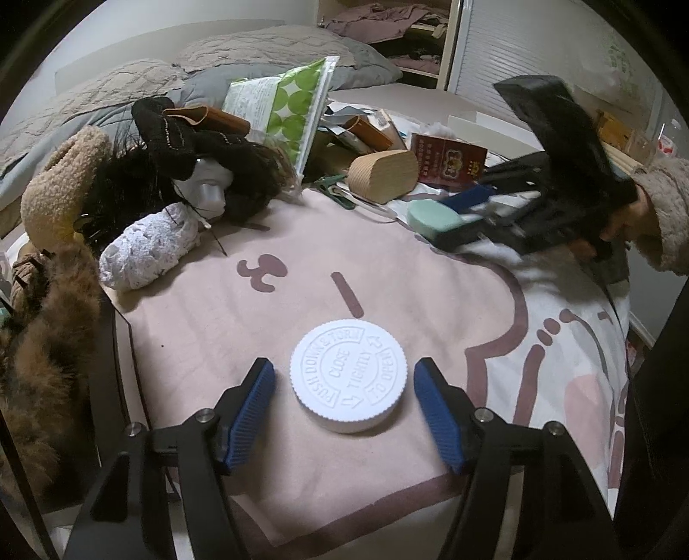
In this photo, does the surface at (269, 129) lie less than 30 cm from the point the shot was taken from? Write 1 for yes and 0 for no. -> 1
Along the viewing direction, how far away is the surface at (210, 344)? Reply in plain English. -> Looks like 12.6 cm.
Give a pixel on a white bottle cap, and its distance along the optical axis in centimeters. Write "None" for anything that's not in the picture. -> (348, 375), 10.3 cm
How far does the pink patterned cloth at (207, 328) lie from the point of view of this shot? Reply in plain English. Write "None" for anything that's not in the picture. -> It's 13.2 cm away.
